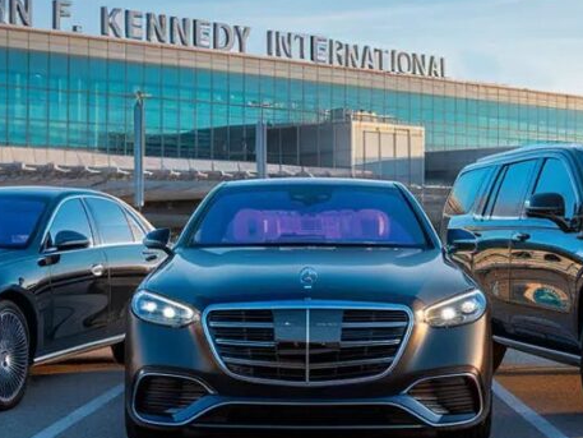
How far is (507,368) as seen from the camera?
11337 millimetres

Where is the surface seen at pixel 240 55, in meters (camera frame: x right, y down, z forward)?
(-3.22, -10.29, 76.20)

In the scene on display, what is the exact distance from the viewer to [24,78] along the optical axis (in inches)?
2620

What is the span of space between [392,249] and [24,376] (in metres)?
3.02

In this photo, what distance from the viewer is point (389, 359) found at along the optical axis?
20.5ft

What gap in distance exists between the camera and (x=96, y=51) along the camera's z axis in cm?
6940

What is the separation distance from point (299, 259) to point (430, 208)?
208 feet

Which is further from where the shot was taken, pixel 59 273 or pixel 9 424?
pixel 59 273

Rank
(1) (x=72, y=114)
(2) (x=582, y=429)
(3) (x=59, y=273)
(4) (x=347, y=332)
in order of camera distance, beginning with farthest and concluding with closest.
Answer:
(1) (x=72, y=114) → (3) (x=59, y=273) → (2) (x=582, y=429) → (4) (x=347, y=332)

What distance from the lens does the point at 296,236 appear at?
7.74 meters

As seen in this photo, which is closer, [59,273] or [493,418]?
[493,418]

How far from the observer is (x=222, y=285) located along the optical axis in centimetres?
648

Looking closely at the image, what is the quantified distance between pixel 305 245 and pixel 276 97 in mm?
71298

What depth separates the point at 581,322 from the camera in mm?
8305

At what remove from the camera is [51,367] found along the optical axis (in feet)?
37.7

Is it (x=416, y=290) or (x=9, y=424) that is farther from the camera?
(x=9, y=424)

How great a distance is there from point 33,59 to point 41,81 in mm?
1264

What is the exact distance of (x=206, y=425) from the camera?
632 centimetres

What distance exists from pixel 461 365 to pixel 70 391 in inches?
166

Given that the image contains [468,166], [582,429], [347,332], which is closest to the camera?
[347,332]

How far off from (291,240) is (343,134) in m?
67.9

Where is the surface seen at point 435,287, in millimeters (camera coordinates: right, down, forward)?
(782, 374, 6555)

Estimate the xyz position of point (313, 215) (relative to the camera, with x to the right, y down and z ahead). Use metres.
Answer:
(0.14, -0.03, 7.94)
